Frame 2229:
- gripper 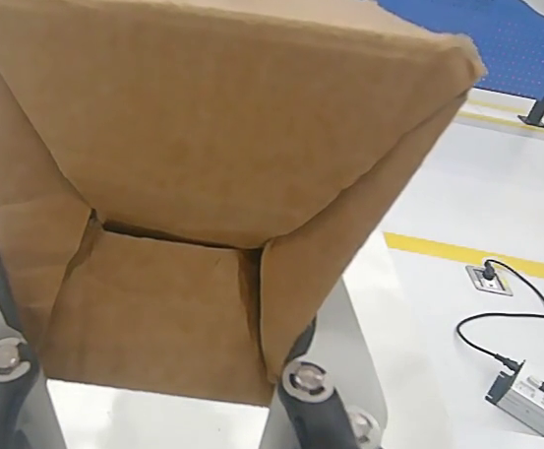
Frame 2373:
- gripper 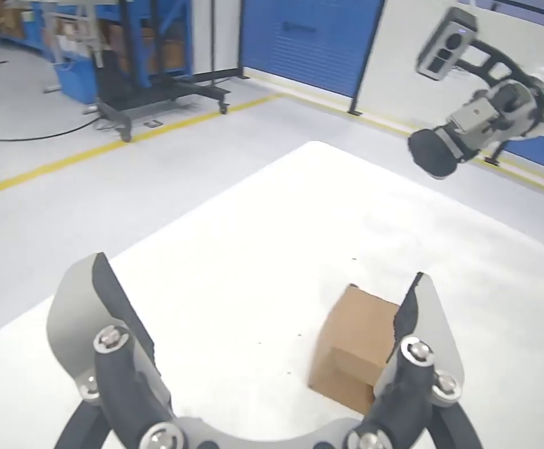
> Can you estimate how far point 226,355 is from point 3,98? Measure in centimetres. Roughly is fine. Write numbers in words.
three hundred thirty-seven centimetres
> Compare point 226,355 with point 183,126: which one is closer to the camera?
point 226,355
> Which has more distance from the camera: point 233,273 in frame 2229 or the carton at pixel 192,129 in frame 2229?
point 233,273 in frame 2229
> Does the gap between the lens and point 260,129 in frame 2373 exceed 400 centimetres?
no
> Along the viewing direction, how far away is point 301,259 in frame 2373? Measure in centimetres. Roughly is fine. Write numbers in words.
forty-one centimetres
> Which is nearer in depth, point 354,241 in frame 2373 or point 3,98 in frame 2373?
point 354,241 in frame 2373
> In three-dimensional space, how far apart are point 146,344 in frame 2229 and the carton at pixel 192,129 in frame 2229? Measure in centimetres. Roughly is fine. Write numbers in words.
five centimetres
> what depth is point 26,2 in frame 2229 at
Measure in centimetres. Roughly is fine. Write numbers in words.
six centimetres
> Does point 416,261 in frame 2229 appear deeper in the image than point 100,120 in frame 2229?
yes
